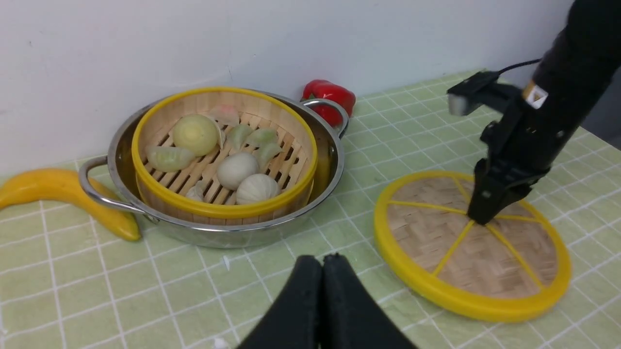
[INFO] the spot at (294, 71) depth value: 0.682 m
[INFO] closer to camera (the spot at (315, 311) vs the spot at (416, 43)): The spot at (315, 311)
[INFO] distance from camera to the spot at (37, 201): 0.512 m
[INFO] camera depth of the spot at (386, 275): 0.502 m
